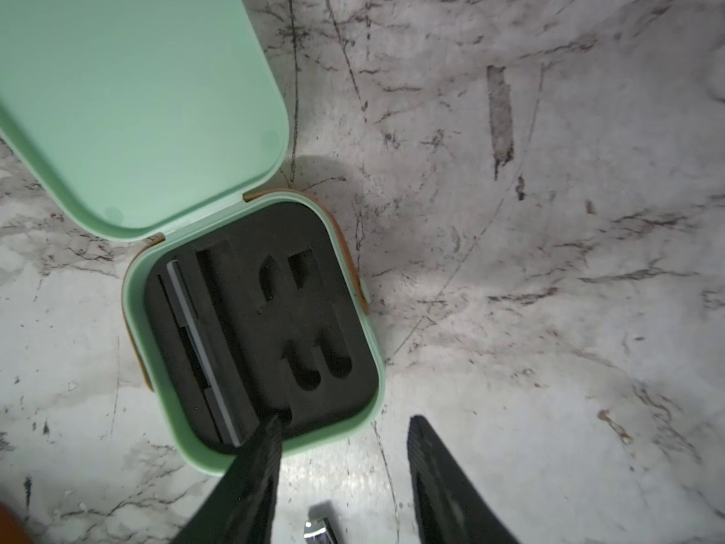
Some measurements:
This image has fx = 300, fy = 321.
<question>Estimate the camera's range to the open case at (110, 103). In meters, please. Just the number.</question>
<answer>0.104</answer>
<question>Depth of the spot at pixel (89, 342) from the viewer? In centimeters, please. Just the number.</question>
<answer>16.3</answer>
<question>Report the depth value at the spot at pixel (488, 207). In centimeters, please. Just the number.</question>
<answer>14.7</answer>
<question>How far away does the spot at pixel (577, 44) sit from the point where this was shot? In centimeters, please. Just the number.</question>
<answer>14.0</answer>
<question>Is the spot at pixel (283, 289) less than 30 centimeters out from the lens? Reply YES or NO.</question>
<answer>YES</answer>
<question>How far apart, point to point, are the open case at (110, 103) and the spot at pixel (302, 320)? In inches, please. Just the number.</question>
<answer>4.3</answer>
